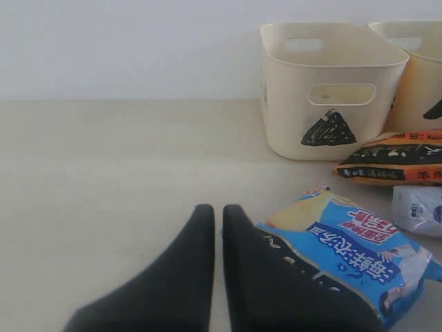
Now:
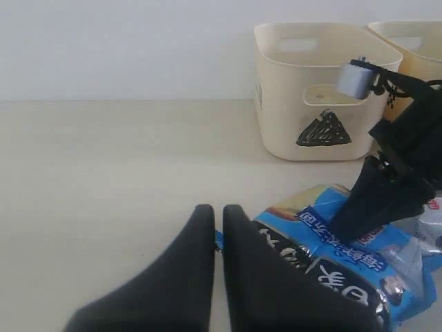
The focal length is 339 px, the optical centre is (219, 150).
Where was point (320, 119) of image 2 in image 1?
[325, 119]
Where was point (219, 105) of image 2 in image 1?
[224, 105]
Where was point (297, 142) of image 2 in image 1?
[302, 142]
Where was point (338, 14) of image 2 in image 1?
[344, 14]
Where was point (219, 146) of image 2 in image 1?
[224, 146]
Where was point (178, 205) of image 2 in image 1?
[183, 203]
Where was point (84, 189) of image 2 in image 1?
[90, 186]
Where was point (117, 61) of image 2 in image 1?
[123, 60]
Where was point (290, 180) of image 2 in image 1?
[295, 180]
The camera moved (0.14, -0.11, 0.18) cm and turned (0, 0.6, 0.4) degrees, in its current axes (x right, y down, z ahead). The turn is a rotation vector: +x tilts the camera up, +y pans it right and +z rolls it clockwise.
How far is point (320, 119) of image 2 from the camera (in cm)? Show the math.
Match in image 1: (325, 119)
Lens distortion: small
Without the rotation = (325, 119) rotated by (0, -0.6, -0.4) degrees = (321, 118)
Parallax in x = 321 - 320 = 1 px, too small to triangulate
Estimated depth ≈ 42.0 cm
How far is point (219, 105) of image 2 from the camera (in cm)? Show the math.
Match in image 1: (224, 105)
Lens distortion: small
Without the rotation = (224, 105) rotated by (0, -0.6, -0.4) degrees = (220, 105)
Parallax in x = 220 - 219 = 1 px, too small to triangulate
Estimated depth ≈ 63.2 cm
